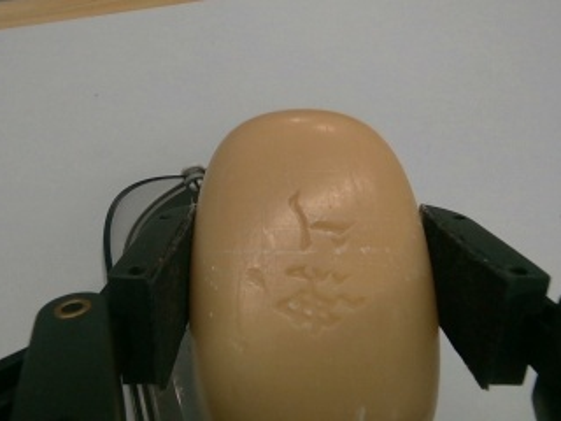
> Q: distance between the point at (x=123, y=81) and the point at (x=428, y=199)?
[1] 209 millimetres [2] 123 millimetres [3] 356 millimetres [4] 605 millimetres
1
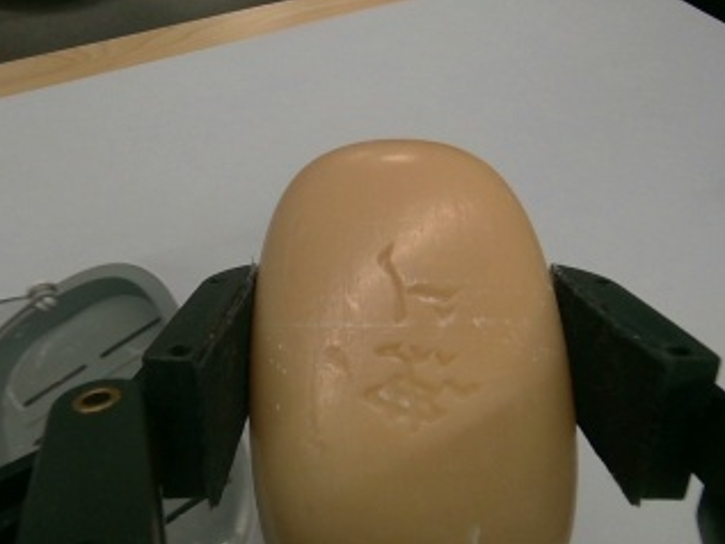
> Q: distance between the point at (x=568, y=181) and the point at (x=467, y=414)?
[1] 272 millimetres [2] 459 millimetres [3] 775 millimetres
1
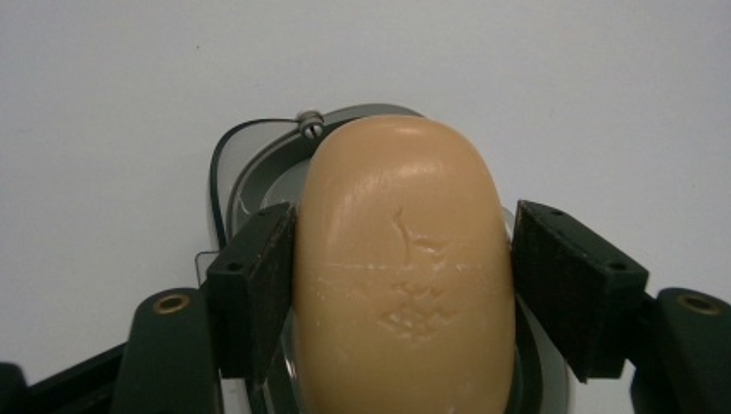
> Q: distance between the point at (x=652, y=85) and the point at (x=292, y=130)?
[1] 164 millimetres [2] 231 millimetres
2
